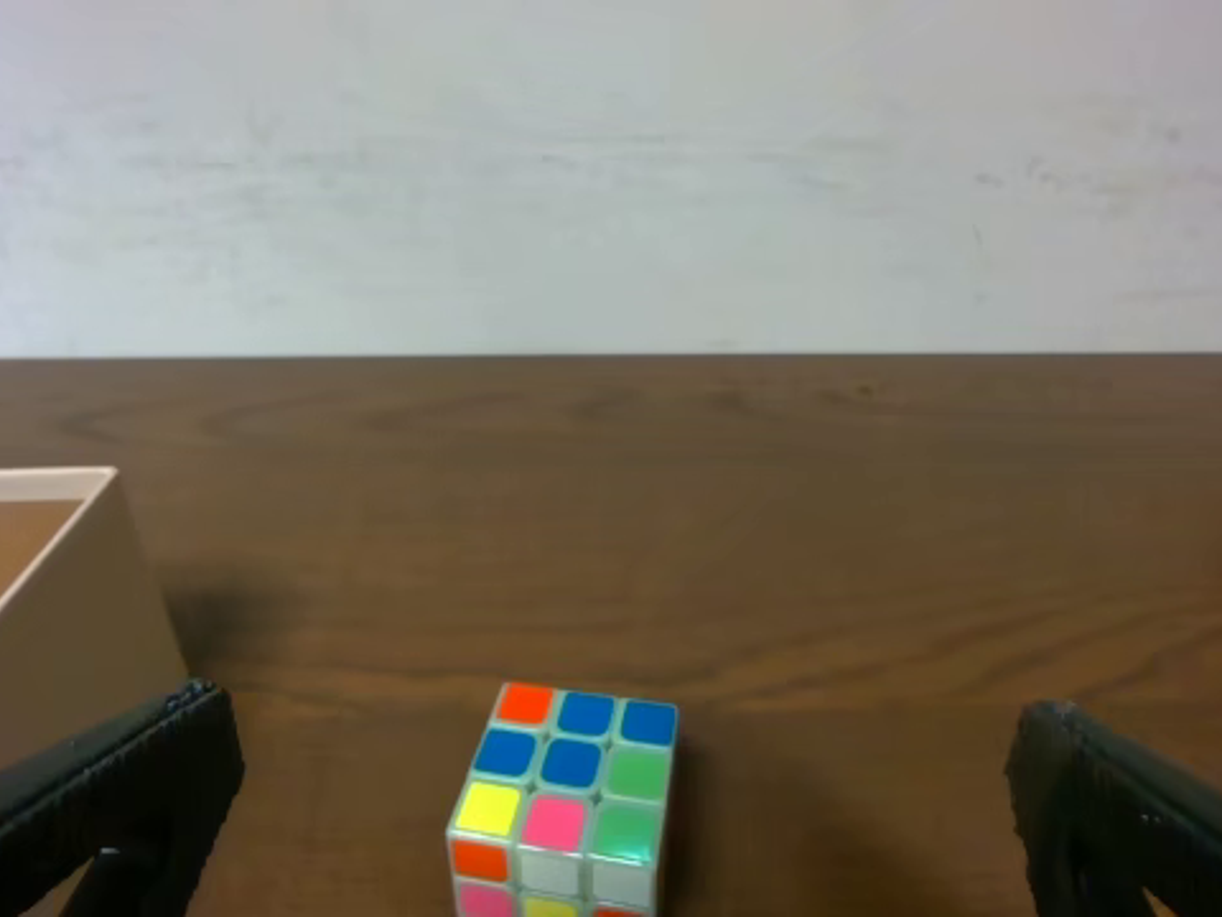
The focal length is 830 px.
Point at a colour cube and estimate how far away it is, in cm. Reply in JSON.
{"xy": [563, 798], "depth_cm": 22.2}
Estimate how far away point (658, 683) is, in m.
0.334
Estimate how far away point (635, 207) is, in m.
0.557
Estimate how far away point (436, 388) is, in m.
0.565
